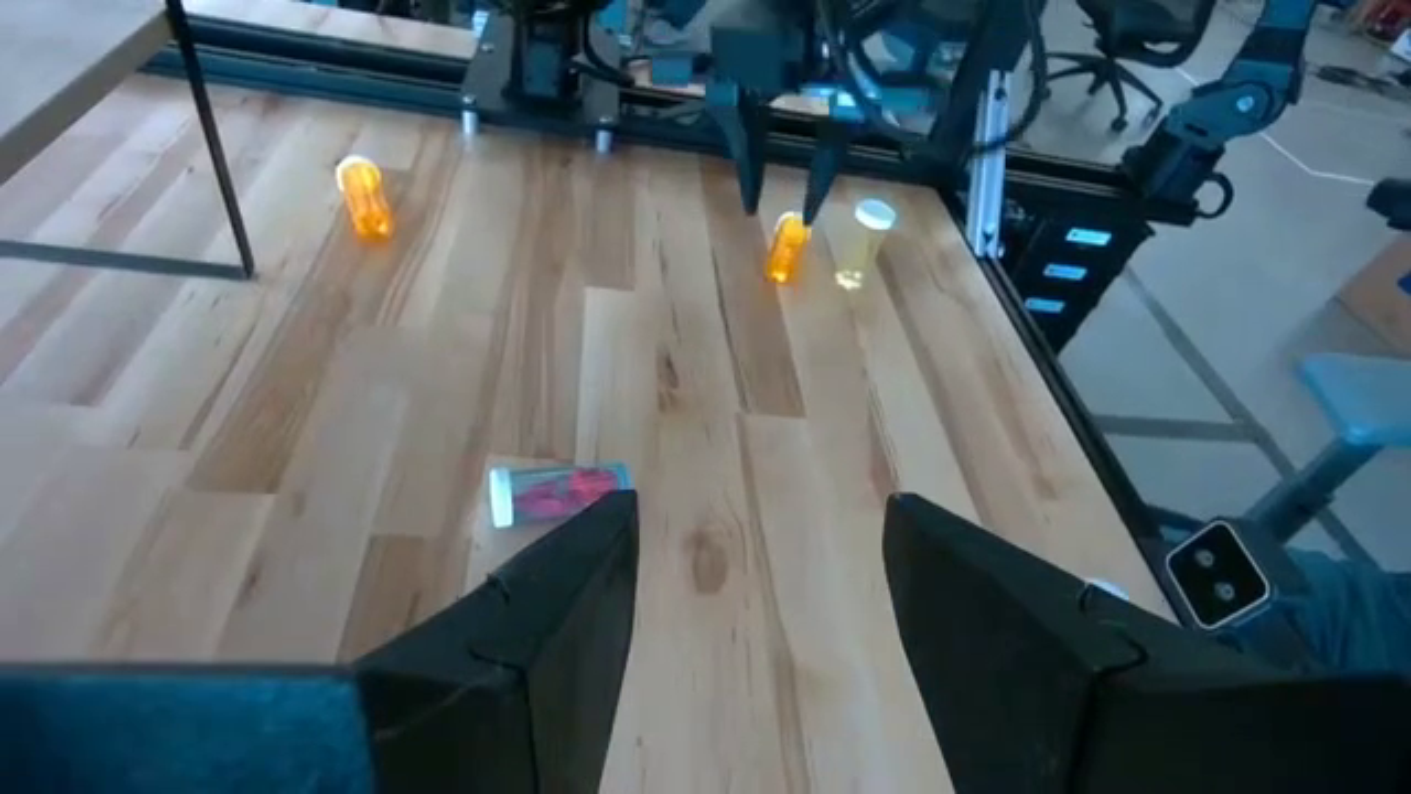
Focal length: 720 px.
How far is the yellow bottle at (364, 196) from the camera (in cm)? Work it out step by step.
Physical span ≈ 6.0 cm
Endpoints: (352, 158), (380, 242)
Span in pixels = √((380 - 352)² + (242 - 158)²) = 89 px
Depth = focal length · physical span / span in pixels = 720 · 6.0 / 89 = 48.5 cm
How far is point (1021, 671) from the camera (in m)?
0.071
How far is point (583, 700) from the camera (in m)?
0.073
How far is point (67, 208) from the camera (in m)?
0.422
